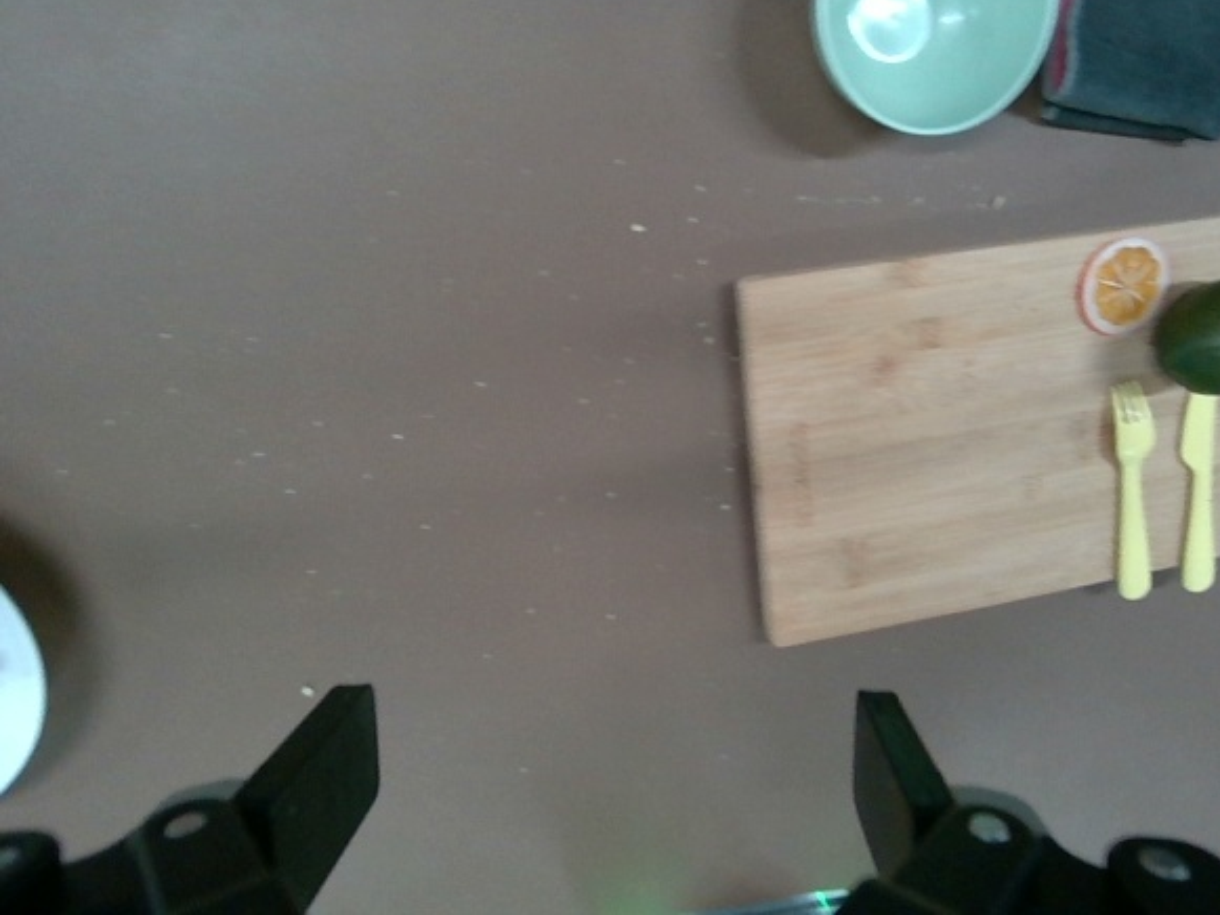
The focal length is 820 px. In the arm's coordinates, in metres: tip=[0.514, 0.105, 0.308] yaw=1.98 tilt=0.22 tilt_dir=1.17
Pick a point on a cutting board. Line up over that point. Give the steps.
Cutting board: pixel (931, 433)
Where the gripper would land: (566, 374)
Offset right in the picture ≈ 0.215 m
Offset up in the picture ≈ -0.044 m
Picture right, in the arm's axes = (cos(yaw), sin(yaw)) = (cos(1.98), sin(1.98)) = (-0.398, 0.917)
Picture up, in the arm's axes = (-sin(yaw), cos(yaw)) = (-0.917, -0.398)
Move = offset right * picture right + offset up * picture up = 0.215 * (-0.398, 0.917) + (-0.044) * (-0.917, -0.398) = (-0.045, 0.215) m
Goal = tip + move = (0.514, 0.105) + (-0.045, 0.215) = (0.469, 0.320) m
Length of the move = sqrt((-0.045)^2 + 0.215^2) = 0.220 m
Lined up before moving (within 0.02 m)? 0.220 >= 0.02, so no
